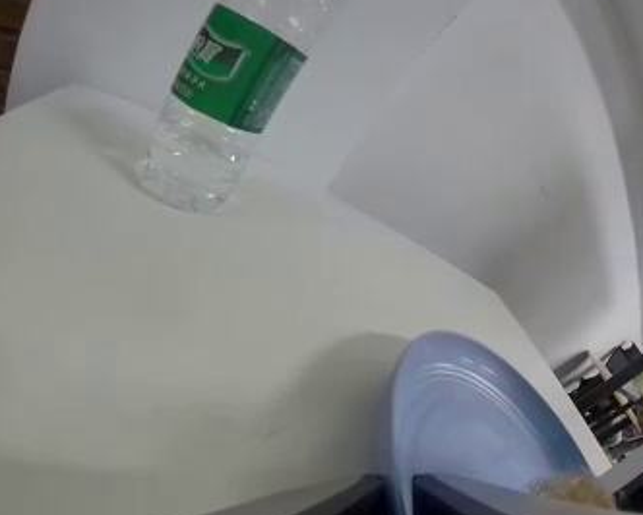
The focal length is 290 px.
* **which nearer point (186, 498) vs point (132, 293):** Point (186, 498)
* **point (132, 293)–point (458, 173) distance:** 0.604 metres
* **lens-to-point (212, 126) distance:** 0.188 metres
* **point (173, 446) compared to point (326, 438), nearer:** Point (173, 446)
* **more remote of point (483, 411) and point (458, 173):** Point (458, 173)
* **straight-line distance point (326, 438) to point (483, 411):** 0.136 metres
